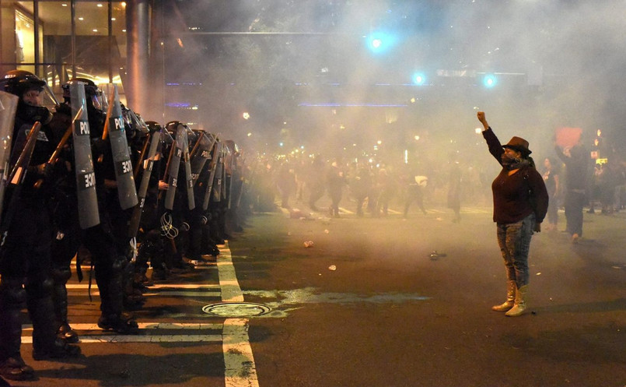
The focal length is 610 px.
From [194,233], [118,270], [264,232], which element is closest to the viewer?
[118,270]

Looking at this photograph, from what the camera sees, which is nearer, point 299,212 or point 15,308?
point 15,308

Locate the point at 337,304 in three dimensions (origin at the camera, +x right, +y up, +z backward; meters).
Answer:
(0.24, -1.07, -5.93)

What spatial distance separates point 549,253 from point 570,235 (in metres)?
2.35

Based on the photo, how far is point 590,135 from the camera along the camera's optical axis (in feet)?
69.4

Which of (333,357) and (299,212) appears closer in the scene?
(333,357)

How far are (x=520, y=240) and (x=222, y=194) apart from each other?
5433 millimetres

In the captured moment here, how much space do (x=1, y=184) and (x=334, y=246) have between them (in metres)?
7.66

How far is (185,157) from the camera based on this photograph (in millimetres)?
7191

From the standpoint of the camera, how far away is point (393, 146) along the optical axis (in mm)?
32188

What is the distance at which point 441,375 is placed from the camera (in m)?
3.88

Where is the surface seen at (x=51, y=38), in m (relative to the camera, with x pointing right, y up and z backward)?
(-7.77, 4.60, -18.17)

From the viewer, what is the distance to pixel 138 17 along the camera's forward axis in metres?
17.4

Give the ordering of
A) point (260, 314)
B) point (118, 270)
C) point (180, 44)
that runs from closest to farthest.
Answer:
1. point (118, 270)
2. point (260, 314)
3. point (180, 44)

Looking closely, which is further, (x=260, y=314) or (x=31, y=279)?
(x=260, y=314)

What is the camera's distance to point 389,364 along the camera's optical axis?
13.4 feet

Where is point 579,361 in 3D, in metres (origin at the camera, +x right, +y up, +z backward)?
(1.85, -1.16, -4.23)

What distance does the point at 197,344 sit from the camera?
447 centimetres

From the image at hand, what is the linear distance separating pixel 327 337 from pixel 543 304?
8.42 ft

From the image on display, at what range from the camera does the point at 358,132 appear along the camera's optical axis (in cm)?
3206

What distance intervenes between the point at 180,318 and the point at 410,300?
229cm

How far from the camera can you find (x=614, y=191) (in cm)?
1859

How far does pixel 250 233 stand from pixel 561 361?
9244mm
